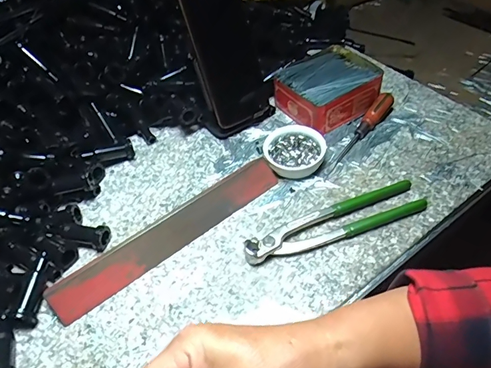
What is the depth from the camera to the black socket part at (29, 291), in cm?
38.4
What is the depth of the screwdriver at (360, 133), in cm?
51.0
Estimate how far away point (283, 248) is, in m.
0.418
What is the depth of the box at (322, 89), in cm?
55.1
